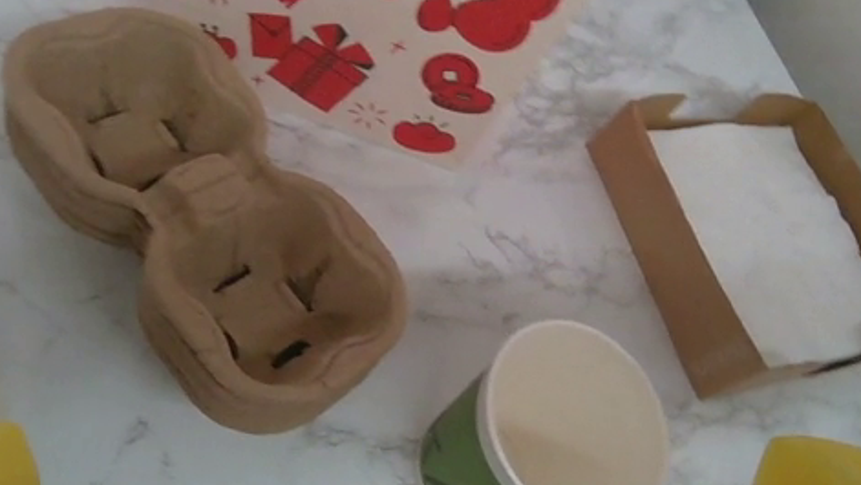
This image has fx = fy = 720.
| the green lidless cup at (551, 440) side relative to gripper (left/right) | Right. |
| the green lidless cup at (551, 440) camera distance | 33.9 centimetres. |
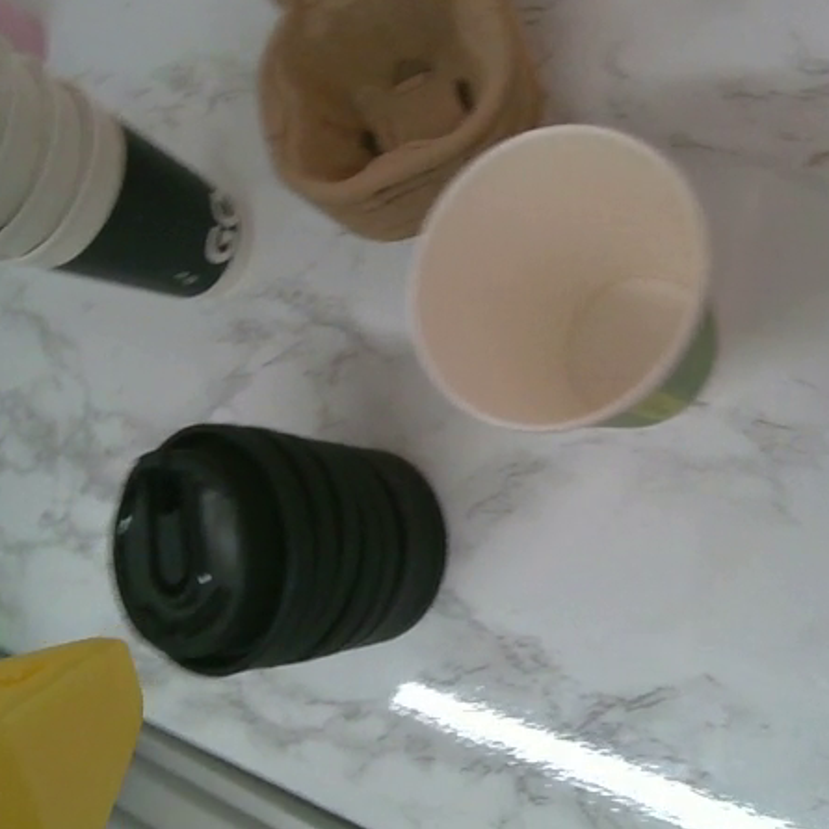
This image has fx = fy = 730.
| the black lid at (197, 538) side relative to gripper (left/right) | Left. |
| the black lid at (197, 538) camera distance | 24.2 centimetres. |
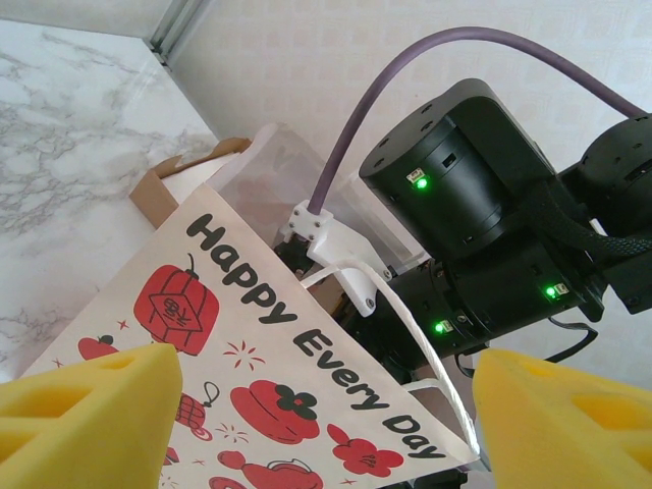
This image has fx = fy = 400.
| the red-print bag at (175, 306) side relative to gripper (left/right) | Left. |
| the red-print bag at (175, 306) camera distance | 20.9 centimetres. |
